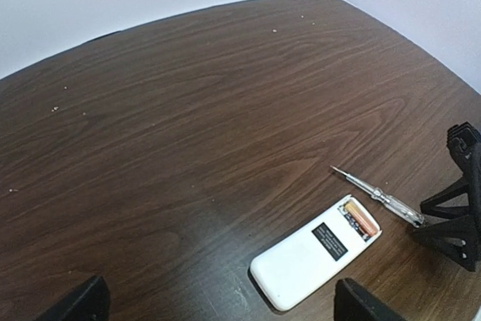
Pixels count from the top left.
fingers to the batteries at x=360, y=220 how far
Round it. Write numbers in words.
Answer: twenty-one centimetres
Work out how far left or right the remote at x=312, y=255 is from the claw. Round it. Write numbers in words.
Answer: eight centimetres right
In this picture, how far from the camera is the remote at x=312, y=255? Round it. Write numbers in words.
Answer: twenty-three centimetres
